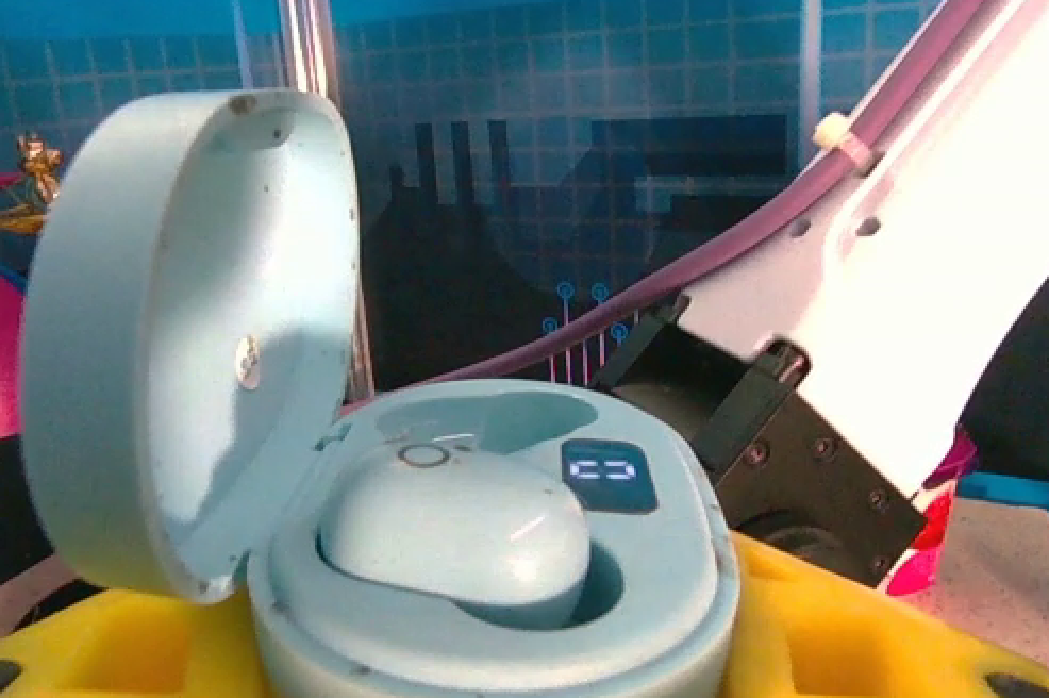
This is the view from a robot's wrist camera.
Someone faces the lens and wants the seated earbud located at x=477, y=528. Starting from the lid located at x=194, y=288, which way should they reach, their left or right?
Left
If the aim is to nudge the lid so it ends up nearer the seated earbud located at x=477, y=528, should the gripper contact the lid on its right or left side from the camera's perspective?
Left
